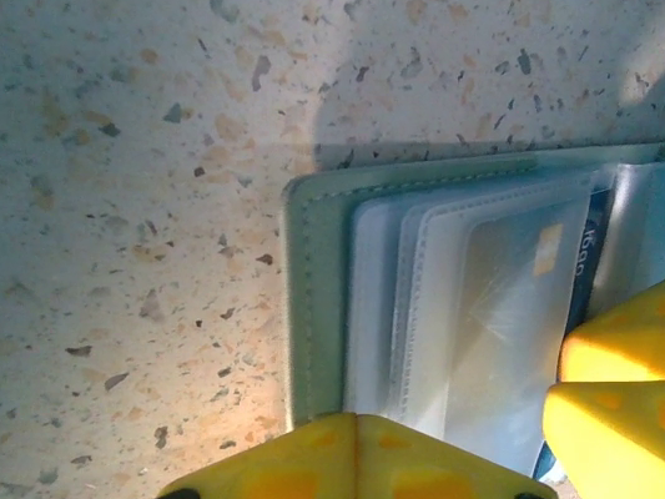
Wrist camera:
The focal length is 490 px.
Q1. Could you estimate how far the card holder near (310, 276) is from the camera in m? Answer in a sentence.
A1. The depth of the card holder near (310, 276) is 0.079 m.

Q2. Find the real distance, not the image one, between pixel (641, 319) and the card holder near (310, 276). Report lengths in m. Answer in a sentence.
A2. Going straight from pixel (641, 319) to the card holder near (310, 276) covers 0.088 m.

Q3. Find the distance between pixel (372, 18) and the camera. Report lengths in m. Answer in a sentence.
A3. The depth of pixel (372, 18) is 0.078 m.

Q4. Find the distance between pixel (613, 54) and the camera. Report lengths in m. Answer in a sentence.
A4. The estimated depth of pixel (613, 54) from the camera is 0.106 m.

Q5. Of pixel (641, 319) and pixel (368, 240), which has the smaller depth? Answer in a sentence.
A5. Checking pixel (641, 319) against pixel (368, 240), the one with less depth is pixel (368, 240).

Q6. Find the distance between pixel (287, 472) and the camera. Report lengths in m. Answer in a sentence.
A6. Measured from the camera, pixel (287, 472) is 0.069 m away.

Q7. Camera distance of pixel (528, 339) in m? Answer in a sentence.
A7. From the viewpoint of this photo, pixel (528, 339) is 0.106 m away.

